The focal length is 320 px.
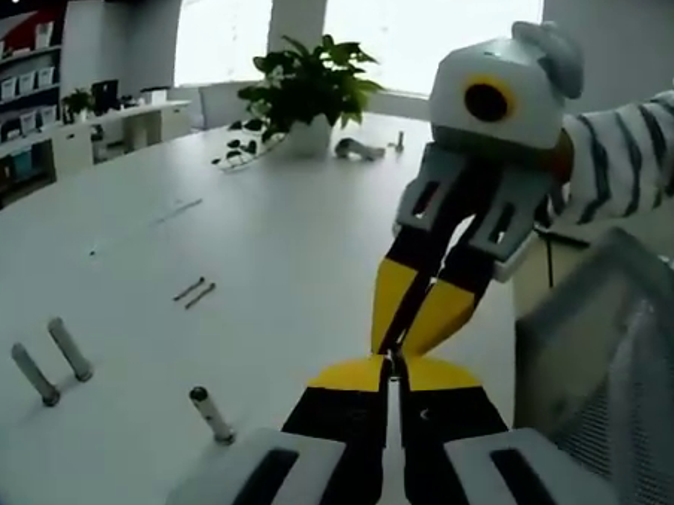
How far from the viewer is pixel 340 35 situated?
2276 millimetres

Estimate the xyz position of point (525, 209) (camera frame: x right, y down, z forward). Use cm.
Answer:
(9.8, -2.1, 14.3)

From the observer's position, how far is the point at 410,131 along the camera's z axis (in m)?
1.42

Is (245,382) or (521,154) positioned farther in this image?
(245,382)

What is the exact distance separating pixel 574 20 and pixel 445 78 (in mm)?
2528

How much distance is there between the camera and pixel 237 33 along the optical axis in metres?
2.77

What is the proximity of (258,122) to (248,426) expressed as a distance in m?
0.75

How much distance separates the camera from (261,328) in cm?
32.0

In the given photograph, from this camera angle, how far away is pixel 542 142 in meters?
0.13

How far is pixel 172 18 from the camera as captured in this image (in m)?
3.08

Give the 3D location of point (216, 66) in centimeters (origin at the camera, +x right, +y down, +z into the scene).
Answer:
(-151.7, -211.5, 307.5)

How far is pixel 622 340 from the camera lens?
0.19 m

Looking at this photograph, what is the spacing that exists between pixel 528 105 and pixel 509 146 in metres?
0.03

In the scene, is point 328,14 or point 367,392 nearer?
point 367,392

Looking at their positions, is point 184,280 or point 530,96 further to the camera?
point 184,280

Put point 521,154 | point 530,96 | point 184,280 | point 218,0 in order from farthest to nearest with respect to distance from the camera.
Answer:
point 218,0 → point 184,280 → point 521,154 → point 530,96

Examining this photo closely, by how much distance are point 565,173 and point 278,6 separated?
10.543 ft

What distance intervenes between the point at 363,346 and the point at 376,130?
1236mm

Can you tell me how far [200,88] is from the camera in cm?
141.7

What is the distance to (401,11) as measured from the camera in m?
1.96

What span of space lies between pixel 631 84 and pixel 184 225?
2.75 meters

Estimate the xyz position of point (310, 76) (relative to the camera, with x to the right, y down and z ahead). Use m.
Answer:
(-0.089, -0.487, 0.788)

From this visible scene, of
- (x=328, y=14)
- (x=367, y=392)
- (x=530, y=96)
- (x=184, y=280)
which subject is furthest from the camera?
(x=328, y=14)
